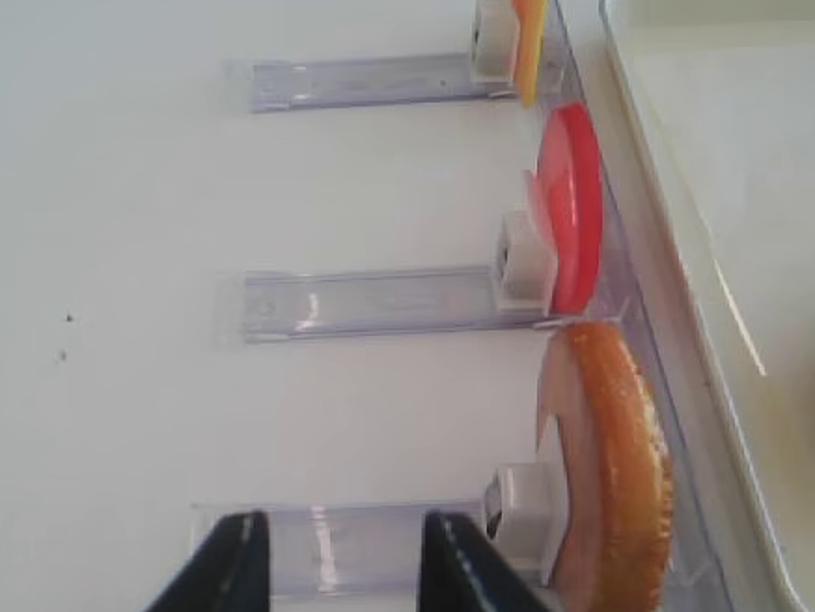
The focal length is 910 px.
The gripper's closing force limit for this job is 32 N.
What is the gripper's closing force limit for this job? 32 N
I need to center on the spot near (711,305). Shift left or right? Right.
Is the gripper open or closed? It is open.
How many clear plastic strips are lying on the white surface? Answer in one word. Three
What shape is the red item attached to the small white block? It looks like a thin, rounded disc seen from the side.
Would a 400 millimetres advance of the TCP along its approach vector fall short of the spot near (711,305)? No.
